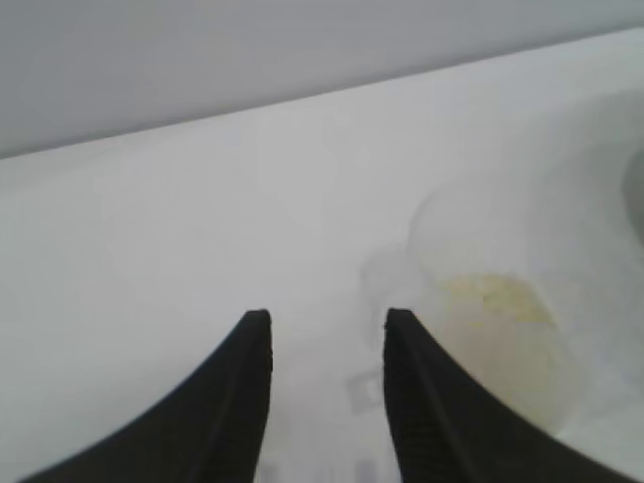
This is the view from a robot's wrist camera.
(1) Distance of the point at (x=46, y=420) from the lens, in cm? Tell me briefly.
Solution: About 22.8 centimeters.
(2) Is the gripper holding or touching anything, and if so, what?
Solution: The gripper does not appear to be holding anything between its open fingers.
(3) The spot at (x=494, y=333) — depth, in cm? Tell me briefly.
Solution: I'd say 23.9 centimeters.
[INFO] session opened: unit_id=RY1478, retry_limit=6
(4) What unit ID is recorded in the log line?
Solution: RY1478
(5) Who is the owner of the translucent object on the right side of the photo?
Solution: The photo does not show who owns the translucent object, so I cannot tell.
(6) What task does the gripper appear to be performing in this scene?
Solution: Possibly approaching a translucent container
